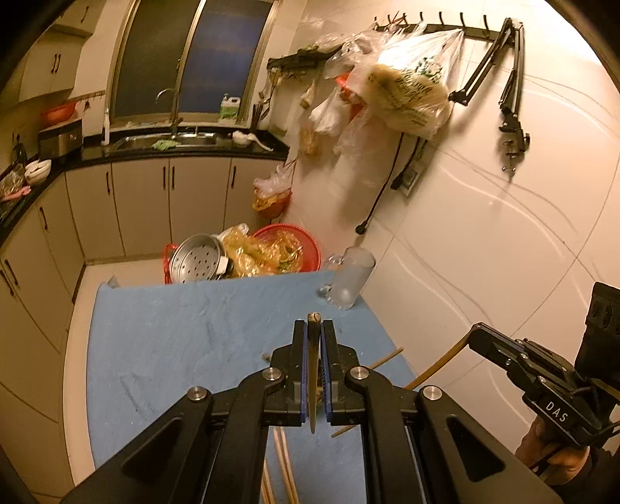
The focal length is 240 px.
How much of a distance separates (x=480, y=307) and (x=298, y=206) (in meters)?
1.014

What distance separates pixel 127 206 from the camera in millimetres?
1089

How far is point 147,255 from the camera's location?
138.1 cm

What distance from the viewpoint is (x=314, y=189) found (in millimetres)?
1099

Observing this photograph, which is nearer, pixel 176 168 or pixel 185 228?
pixel 176 168

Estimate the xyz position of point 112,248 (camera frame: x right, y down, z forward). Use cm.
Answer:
(-134.0, -11.8, 120.3)

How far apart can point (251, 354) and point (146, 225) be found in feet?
4.233

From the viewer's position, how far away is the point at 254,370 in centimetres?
41.5

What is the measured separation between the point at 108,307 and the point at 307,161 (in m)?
1.066

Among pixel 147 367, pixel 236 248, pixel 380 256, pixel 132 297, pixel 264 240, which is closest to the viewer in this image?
pixel 147 367

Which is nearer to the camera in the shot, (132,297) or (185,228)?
(132,297)

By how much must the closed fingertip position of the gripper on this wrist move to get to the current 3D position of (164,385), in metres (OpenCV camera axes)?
(-0.260, 0.178, 0.198)

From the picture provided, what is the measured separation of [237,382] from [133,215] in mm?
1328

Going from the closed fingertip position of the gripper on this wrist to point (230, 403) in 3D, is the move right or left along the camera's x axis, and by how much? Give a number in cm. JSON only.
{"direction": "left", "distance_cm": 2.5}

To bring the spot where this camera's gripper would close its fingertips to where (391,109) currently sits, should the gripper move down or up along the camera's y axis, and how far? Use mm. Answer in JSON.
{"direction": "up", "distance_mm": 403}

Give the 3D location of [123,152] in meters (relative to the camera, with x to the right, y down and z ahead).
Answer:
(-1.025, -0.626, 0.897)

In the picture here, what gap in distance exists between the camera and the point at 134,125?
1162 millimetres

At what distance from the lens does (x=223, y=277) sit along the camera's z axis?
2.558ft

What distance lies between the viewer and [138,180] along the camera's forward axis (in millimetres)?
1025

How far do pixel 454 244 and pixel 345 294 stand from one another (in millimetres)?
307

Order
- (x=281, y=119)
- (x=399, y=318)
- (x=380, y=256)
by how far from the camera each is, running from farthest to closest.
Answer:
(x=281, y=119), (x=380, y=256), (x=399, y=318)

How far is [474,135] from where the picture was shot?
40.4cm

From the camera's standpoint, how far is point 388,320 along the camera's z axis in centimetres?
73.5

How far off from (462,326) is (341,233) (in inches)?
22.94

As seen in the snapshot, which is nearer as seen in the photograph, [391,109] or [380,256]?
[391,109]

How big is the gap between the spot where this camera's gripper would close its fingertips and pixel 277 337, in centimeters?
38.7

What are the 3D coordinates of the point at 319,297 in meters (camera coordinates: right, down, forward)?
(0.026, 0.082, 0.620)
